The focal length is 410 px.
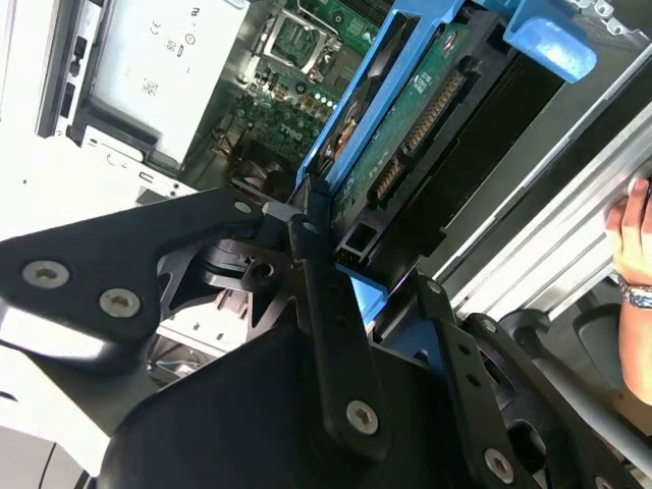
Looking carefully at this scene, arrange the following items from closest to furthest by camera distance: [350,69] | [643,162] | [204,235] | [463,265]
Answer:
[204,235] < [463,265] < [350,69] < [643,162]

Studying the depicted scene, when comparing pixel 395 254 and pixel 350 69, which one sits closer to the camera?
pixel 395 254

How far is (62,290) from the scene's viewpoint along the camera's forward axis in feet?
0.209

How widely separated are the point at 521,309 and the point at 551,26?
0.586 meters

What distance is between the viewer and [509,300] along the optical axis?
0.588 m

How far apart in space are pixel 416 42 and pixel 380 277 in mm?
74

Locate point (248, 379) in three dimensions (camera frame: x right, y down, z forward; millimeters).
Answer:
(-13, 23, 69)

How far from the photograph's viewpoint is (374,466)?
62 mm

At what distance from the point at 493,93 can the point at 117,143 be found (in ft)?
0.921

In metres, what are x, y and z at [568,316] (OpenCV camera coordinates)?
(0.438, 0.132, 0.717)

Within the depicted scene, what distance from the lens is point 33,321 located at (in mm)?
59

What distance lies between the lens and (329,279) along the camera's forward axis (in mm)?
93

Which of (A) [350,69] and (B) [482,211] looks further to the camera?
(A) [350,69]

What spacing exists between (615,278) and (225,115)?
57.9cm

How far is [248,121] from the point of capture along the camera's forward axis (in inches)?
17.27

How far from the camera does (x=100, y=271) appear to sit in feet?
0.231

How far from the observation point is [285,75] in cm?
41.1

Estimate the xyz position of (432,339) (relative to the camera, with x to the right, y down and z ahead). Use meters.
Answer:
(0.026, 0.024, 0.098)

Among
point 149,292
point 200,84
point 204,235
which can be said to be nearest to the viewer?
point 149,292

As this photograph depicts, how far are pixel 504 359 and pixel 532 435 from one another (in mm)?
20

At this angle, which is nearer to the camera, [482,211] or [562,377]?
[482,211]

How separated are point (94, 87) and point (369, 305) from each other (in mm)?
274

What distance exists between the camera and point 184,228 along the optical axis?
91mm
